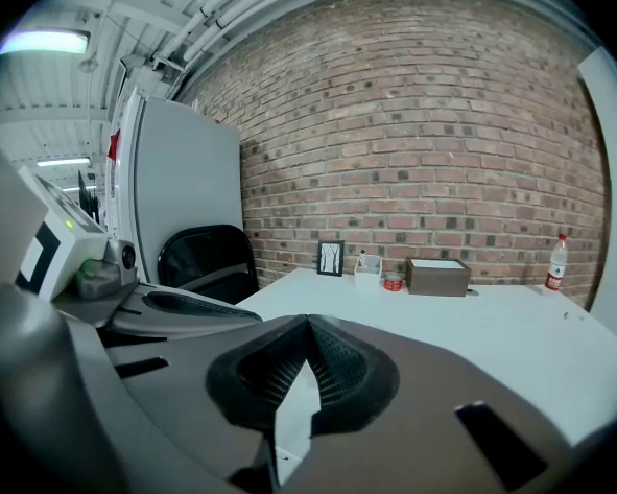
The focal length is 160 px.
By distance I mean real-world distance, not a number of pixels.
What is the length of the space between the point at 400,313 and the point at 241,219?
0.81 meters

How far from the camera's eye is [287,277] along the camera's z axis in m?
0.67

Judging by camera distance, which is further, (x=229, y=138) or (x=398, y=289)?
(x=229, y=138)

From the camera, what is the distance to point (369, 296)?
1.591 feet

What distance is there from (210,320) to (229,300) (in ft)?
2.21

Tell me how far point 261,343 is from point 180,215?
0.66 metres

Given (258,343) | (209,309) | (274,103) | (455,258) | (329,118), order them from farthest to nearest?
1. (274,103)
2. (329,118)
3. (455,258)
4. (209,309)
5. (258,343)

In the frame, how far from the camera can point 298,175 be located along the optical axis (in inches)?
26.91

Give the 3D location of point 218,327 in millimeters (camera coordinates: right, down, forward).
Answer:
(-57, 51, 86)

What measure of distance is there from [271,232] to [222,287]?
1.195 feet

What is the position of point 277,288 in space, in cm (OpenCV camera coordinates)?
(-11.7, 15.6, 57.4)

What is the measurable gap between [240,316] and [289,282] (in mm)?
520

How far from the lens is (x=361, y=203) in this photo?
1.929 feet

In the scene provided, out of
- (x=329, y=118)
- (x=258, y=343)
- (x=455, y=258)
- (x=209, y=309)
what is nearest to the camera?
(x=258, y=343)

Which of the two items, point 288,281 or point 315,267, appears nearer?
point 288,281

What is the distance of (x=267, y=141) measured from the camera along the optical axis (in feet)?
2.34

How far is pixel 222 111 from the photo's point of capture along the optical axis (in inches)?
32.32

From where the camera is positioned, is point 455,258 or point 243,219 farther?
point 243,219

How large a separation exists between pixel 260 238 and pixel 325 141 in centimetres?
59.5

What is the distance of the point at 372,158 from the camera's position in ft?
1.73

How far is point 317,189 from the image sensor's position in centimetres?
65.6

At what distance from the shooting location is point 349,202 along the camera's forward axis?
0.61 m

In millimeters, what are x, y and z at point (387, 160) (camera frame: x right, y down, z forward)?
(298, -324, 505)
